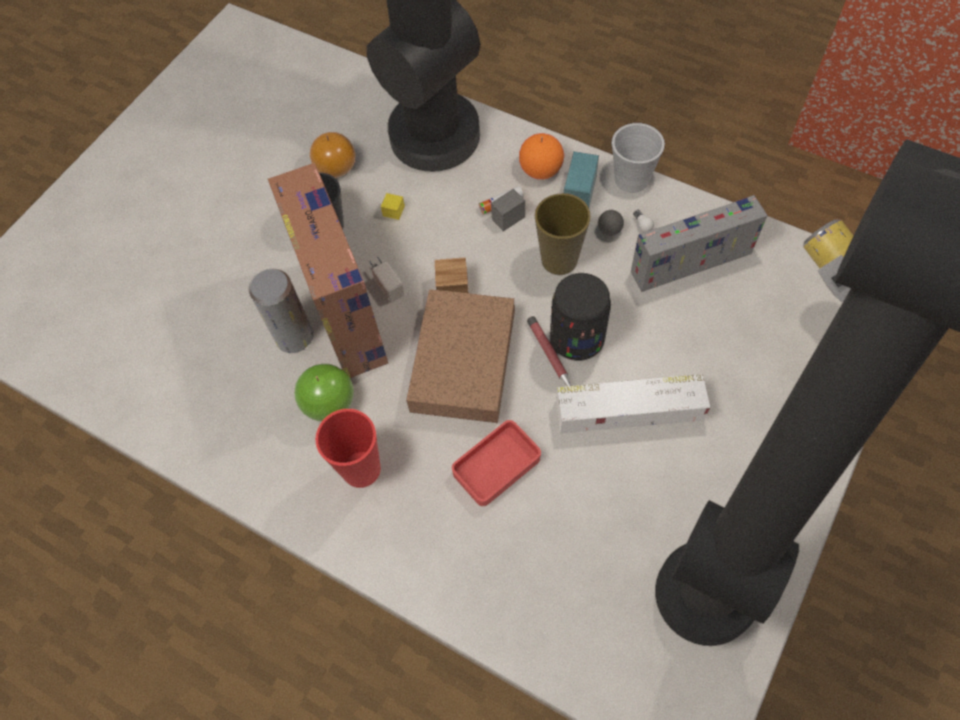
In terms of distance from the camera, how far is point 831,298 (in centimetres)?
115.5

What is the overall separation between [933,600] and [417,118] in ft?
4.899

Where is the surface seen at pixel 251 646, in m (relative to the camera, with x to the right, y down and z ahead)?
(-0.494, 0.619, 1.849)

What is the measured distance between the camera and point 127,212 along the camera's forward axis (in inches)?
50.22

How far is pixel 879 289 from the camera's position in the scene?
0.533 meters

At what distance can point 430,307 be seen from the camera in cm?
113.0

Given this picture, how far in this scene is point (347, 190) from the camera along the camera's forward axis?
4.187 feet

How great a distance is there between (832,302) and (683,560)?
0.514 metres

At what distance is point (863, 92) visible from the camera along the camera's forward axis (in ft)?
7.067

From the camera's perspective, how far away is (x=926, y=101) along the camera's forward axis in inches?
82.07

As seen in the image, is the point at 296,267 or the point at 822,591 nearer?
the point at 296,267

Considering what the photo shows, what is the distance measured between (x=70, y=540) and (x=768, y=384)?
1628 millimetres

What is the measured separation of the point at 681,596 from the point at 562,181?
62.3 cm

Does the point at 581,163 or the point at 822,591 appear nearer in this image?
the point at 581,163

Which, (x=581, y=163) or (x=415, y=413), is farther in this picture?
(x=581, y=163)

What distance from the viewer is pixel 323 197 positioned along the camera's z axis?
101.6cm

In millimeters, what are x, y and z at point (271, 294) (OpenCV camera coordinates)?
(-253, -79, 1038)
